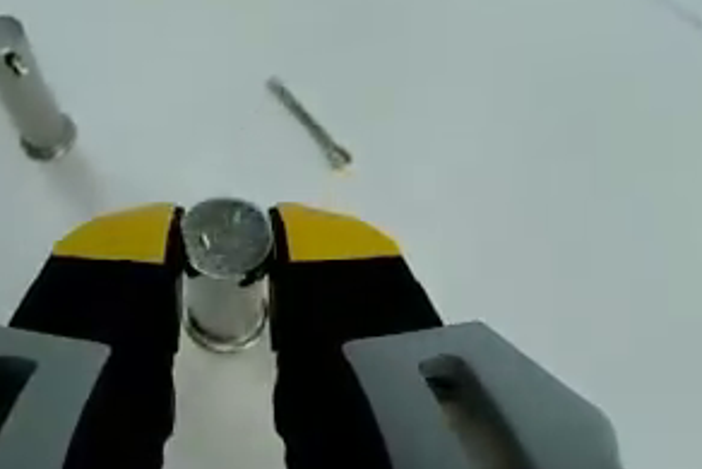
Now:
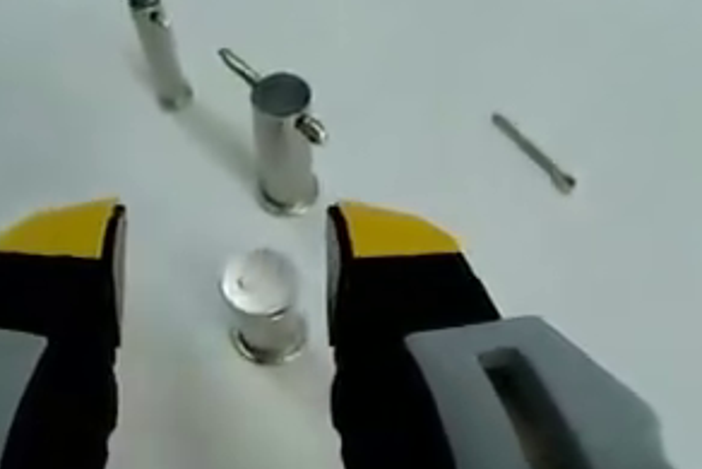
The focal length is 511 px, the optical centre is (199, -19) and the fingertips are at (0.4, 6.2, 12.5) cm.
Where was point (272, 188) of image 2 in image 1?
[26, 133]
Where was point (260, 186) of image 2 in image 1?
[21, 133]
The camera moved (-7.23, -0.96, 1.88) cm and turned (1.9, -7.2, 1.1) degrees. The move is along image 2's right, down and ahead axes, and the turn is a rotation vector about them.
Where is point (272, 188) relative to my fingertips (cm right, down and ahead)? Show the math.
In image 1: (26, 133)
Lens distortion: too large to triangulate
Estimated depth ≈ 17.8 cm
Right of the camera ≈ 2.7 cm
Down from the camera ≈ 7.7 cm
Offset = (right, down, depth) - fingertips = (2.7, 7.7, 17.8) - (0.4, 6.2, 12.5) = (2.3, 1.5, 5.3) cm
If I closed now, would that point be between the fingertips? no
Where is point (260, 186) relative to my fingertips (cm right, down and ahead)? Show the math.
In image 1: (21, 133)
Lens distortion: too large to triangulate
Estimated depth ≈ 19.0 cm
Right of the camera ≈ 2.4 cm
Down from the camera ≈ 8.1 cm
Offset = (right, down, depth) - fingertips = (2.4, 8.1, 19.0) - (0.4, 6.2, 12.5) = (2.0, 1.9, 6.5) cm
If I closed now, would that point be between the fingertips? no
